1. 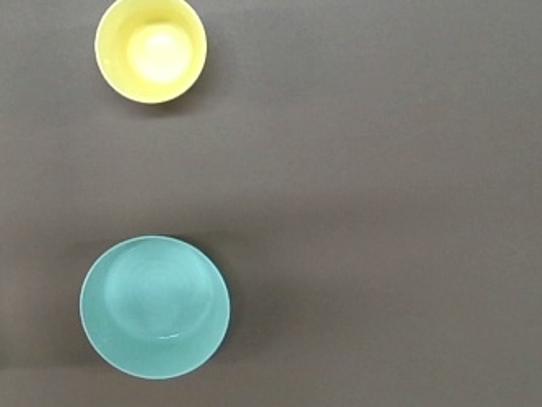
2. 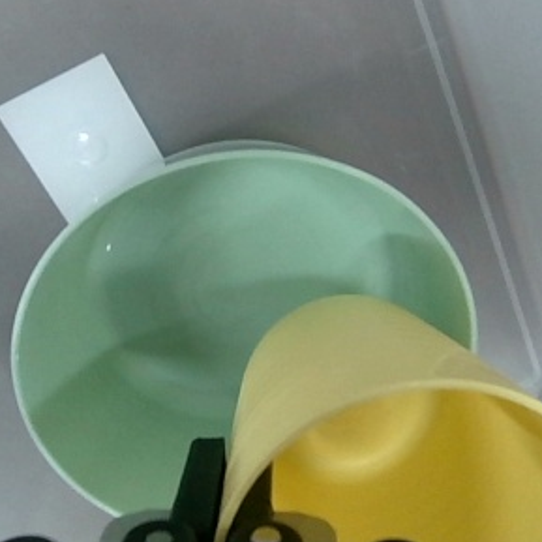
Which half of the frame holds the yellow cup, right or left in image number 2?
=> Right
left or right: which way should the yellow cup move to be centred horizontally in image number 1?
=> Right
